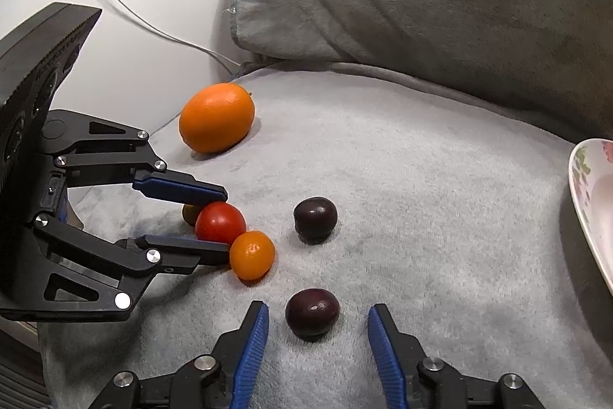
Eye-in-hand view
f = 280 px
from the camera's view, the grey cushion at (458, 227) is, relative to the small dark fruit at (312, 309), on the right.
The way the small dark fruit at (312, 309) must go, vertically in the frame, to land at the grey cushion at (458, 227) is up.
